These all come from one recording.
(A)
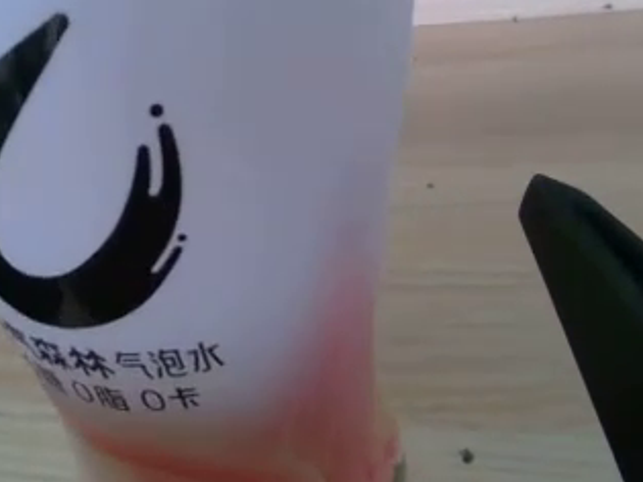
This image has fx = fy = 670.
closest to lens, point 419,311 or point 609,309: point 609,309
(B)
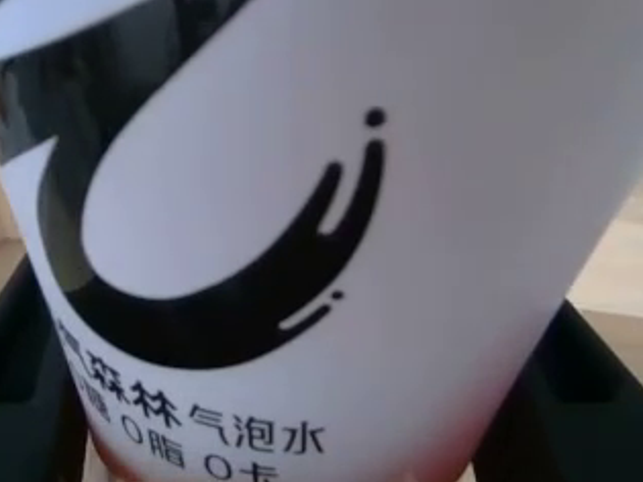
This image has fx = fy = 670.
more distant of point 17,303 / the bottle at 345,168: point 17,303
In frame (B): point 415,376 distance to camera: 2.7 inches
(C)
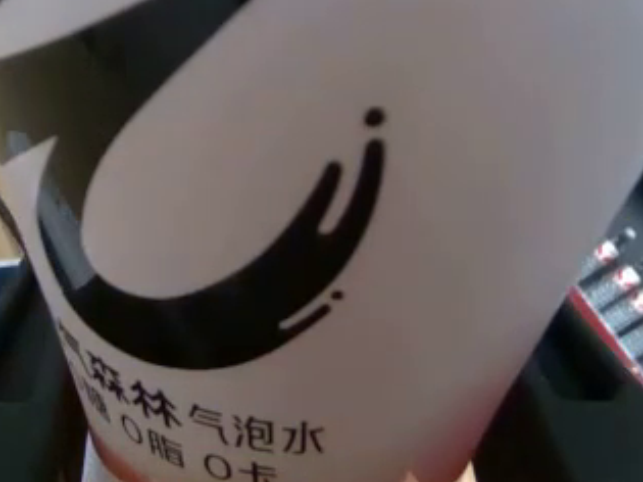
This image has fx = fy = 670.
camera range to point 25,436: 2.8 inches
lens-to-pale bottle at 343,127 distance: 2.0 inches
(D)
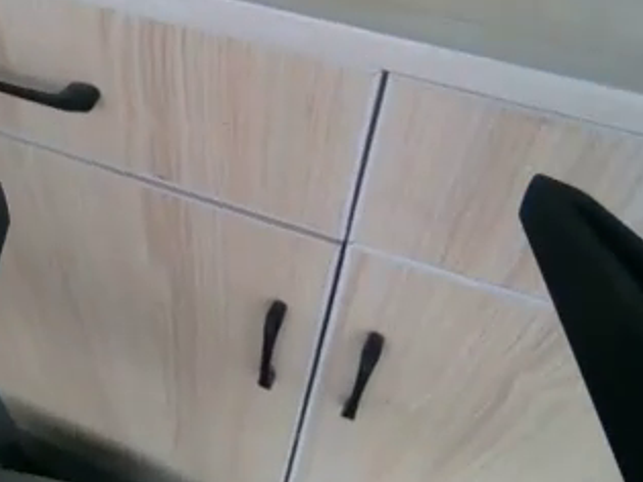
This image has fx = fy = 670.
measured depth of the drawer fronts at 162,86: 14.2 inches
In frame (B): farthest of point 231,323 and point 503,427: point 503,427
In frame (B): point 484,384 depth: 3.0 inches
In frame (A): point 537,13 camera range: 15.5 inches
